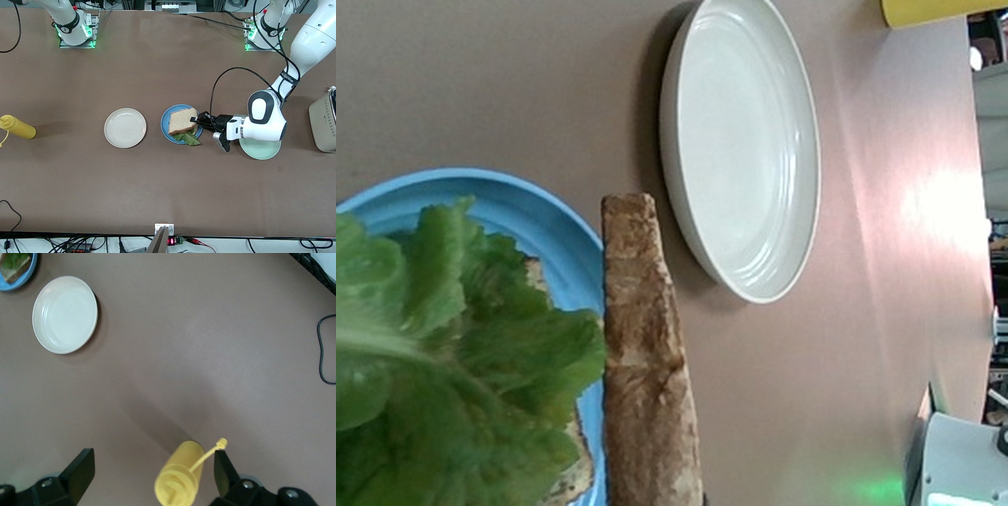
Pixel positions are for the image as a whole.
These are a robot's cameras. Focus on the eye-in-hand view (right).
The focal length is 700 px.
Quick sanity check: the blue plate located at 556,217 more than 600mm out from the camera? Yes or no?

no

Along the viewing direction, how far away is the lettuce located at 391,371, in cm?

20.6cm

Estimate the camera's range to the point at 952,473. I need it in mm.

839mm

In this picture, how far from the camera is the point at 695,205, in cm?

42.9cm

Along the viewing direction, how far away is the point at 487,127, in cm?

29.5cm

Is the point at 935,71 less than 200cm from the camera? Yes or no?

yes

